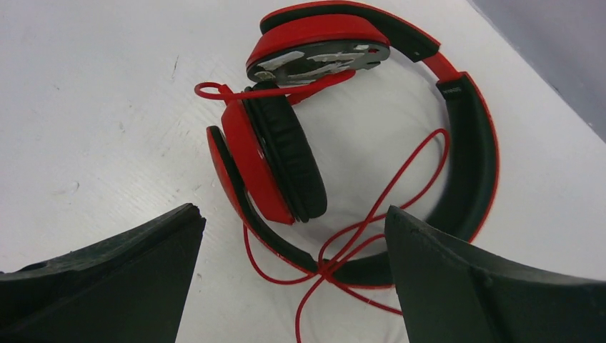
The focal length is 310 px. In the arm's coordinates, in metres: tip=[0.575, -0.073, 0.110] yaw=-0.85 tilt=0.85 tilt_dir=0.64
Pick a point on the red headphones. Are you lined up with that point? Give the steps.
Red headphones: at (257, 164)
Going straight down, the gripper lands at: (289, 205)
Gap right in the picture ~ -0.016 m
Gap up in the picture ~ 0.022 m
Picture right, in the arm's axes = (cos(yaw), sin(yaw)) = (cos(-0.85), sin(-0.85)) = (0.660, -0.751)
Picture up, in the arm's axes = (-sin(yaw), cos(yaw)) = (0.751, 0.660)
Move = gap right * picture right + gap up * picture up = -0.016 * (0.660, -0.751) + 0.022 * (0.751, 0.660) = (0.006, 0.027) m
New position = tip + move = (0.575, -0.073) + (0.006, 0.027) = (0.581, -0.046) m
Distance to move = sqrt(0.006**2 + 0.027**2) = 0.028 m
Lined up (within 0.02 m)? 0.028 >= 0.02, so no
